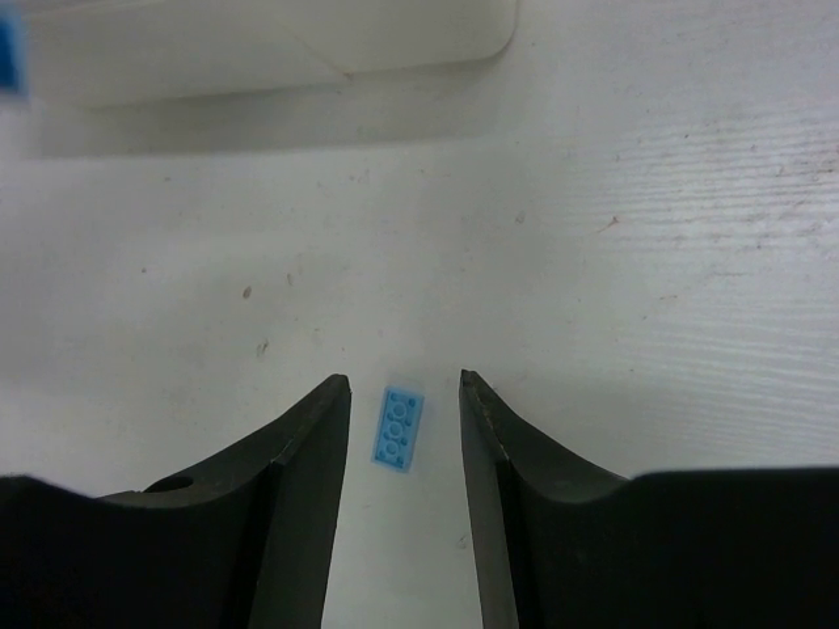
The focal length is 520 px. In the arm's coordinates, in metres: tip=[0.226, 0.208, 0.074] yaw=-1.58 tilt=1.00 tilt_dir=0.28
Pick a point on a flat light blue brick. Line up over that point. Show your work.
Flat light blue brick: pixel (397, 427)
Where the gripper would land: (467, 376)
Gap right in the picture ≈ -0.029 m
Gap up in the picture ≈ -0.020 m
Picture right, in the arm's axes = (cos(yaw), sin(yaw)) = (cos(-1.58), sin(-1.58)) = (-0.009, -1.000)
Picture up, in the arm's axes = (-sin(yaw), cos(yaw)) = (1.000, -0.009)
Move = gap right · picture right + gap up · picture up = -0.029 · (-0.009, -1.000) + (-0.020) · (1.000, -0.009) = (-0.020, 0.029) m
Goal = tip + move = (0.226, 0.208) + (-0.020, 0.029) = (0.206, 0.237) m
Length of the move = √((-0.020)² + 0.029²) = 0.035 m
Lined up already (within 0.02 m)? 0.035 ≥ 0.02, so no
